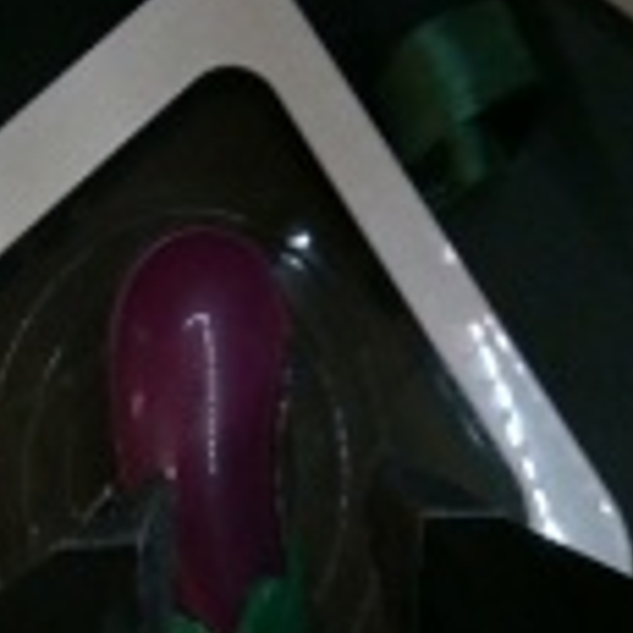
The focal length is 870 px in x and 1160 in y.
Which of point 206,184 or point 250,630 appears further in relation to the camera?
point 206,184

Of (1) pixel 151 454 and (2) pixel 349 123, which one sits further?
(2) pixel 349 123

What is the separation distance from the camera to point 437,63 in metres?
0.196

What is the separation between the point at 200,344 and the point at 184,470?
0.018 m

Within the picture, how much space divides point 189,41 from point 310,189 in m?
0.039

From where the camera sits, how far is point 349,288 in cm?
19.8

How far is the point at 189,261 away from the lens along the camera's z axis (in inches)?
6.43

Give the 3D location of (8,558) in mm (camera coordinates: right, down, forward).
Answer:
(-66, 39, 179)

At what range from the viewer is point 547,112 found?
237mm

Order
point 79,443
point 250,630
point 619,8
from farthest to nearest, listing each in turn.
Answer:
point 619,8 → point 79,443 → point 250,630

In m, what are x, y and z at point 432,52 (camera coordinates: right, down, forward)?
(0.025, -0.043, 0.197)

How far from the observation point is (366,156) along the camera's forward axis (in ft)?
0.663

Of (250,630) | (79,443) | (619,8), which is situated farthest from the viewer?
(619,8)

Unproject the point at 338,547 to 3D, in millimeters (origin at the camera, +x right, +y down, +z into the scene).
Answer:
(4, 37, 184)

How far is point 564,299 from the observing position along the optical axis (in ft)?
0.751

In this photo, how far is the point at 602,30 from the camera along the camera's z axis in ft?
0.799

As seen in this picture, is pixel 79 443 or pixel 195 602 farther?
pixel 79 443

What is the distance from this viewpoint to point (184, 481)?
0.506 feet

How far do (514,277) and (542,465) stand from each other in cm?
5.0

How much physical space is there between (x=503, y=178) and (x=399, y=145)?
0.041 m

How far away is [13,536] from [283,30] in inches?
4.22

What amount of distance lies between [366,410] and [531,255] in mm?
64

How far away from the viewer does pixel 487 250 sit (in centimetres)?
22.9
